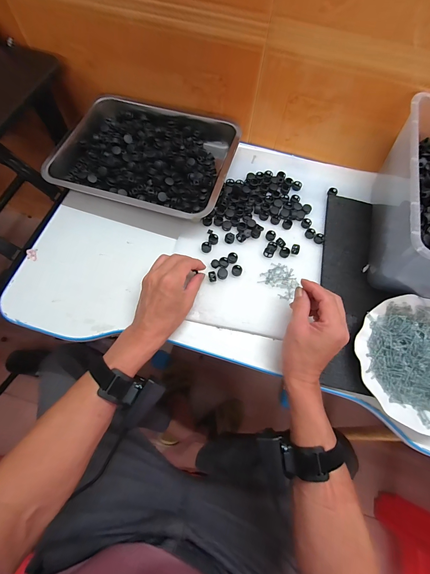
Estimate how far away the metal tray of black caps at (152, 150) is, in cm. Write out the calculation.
Opposite edges: (48, 156), (218, 198)
Physical size ≈ 33.1 cm
Apparent size = √((218 − 48)² + (198 − 156)²) = 175 px
Focal length ≈ 270 px
Distance from the camera = focal length × physical size / apparent size = 270 × 33.1 / 175 = 51.1 cm
